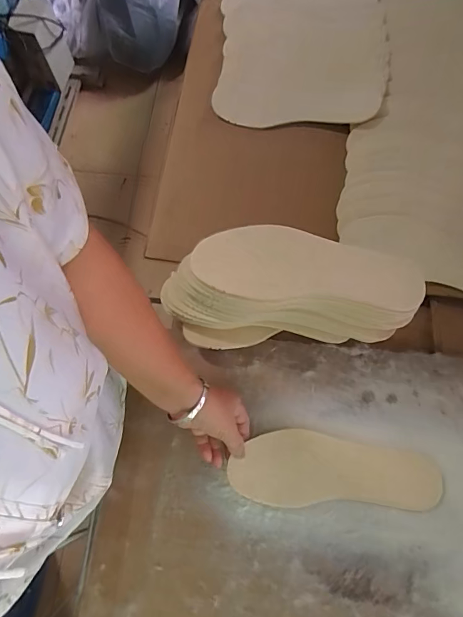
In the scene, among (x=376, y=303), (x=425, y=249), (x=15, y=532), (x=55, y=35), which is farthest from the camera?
(x=55, y=35)

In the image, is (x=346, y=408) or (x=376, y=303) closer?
(x=376, y=303)

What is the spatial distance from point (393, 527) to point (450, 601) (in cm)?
9.4

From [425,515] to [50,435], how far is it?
0.465m

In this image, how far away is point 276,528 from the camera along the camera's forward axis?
50.8 cm

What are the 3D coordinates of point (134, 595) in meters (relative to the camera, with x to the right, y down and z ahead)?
(-0.121, 0.356, 0.497)

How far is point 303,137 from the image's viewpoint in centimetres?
67.7

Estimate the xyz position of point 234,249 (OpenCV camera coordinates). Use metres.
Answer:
(0.004, -0.069, 0.466)

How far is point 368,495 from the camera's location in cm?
51.0

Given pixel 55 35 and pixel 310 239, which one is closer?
pixel 310 239

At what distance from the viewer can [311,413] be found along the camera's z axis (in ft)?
1.810

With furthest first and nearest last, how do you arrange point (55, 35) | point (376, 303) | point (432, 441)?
point (55, 35) → point (432, 441) → point (376, 303)

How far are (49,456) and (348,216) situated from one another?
51.8cm

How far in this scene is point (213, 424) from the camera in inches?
18.30

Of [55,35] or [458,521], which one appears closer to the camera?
[458,521]

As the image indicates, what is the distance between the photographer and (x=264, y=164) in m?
0.733

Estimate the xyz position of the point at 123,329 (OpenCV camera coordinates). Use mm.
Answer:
(-107, 21, 397)

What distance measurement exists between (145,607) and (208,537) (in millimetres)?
108

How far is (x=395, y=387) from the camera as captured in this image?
1.815ft

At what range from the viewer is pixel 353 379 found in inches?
22.16

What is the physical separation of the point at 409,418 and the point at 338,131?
455 mm

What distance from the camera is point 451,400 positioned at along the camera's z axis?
540 mm

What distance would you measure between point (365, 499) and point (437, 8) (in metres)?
0.772
